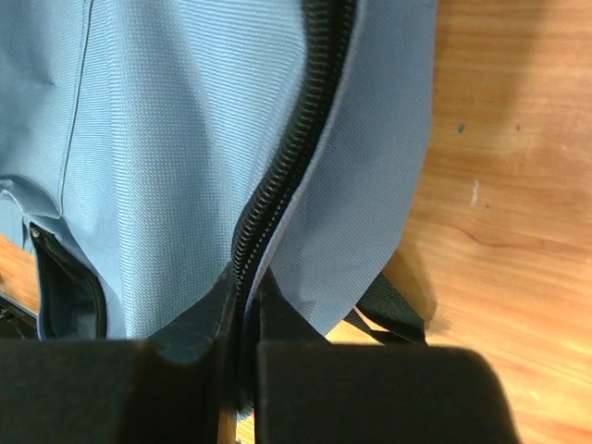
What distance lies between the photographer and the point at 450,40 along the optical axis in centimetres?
16.1

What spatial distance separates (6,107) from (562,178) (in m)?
0.295

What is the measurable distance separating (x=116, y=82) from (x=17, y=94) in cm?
11.7

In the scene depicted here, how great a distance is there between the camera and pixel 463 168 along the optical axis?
178 mm

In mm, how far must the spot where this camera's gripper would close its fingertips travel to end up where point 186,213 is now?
42

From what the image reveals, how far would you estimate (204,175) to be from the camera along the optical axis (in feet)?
0.542

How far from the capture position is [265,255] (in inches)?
4.40

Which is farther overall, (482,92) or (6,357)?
(482,92)

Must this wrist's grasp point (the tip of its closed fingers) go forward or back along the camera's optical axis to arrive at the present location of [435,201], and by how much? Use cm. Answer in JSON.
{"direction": "forward", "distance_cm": 4.1}

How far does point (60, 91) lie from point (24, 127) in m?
0.044

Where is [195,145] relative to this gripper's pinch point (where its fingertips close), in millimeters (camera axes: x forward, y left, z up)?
(13, 24, 50)

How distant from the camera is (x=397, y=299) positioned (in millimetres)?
210

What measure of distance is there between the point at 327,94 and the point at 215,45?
0.223ft

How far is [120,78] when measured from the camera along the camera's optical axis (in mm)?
155

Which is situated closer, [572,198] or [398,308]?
[572,198]

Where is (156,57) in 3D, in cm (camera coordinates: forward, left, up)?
(15.1, 5.5, 6.4)

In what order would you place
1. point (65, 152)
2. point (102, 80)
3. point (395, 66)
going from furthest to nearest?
point (65, 152) → point (102, 80) → point (395, 66)

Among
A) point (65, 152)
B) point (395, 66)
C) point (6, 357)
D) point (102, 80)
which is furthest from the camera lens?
point (65, 152)

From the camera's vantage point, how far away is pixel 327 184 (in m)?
0.152

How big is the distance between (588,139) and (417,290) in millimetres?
98

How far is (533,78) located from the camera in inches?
6.07

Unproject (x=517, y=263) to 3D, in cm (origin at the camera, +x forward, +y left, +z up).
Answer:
(18.3, -9.7, -1.8)

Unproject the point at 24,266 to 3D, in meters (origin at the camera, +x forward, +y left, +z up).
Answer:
(0.444, 0.322, -0.053)

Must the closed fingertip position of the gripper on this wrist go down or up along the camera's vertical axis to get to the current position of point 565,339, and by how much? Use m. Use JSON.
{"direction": "down", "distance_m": 0.034}

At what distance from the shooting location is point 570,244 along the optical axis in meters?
0.170

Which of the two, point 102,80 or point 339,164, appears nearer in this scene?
point 339,164

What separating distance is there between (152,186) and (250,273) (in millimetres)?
74
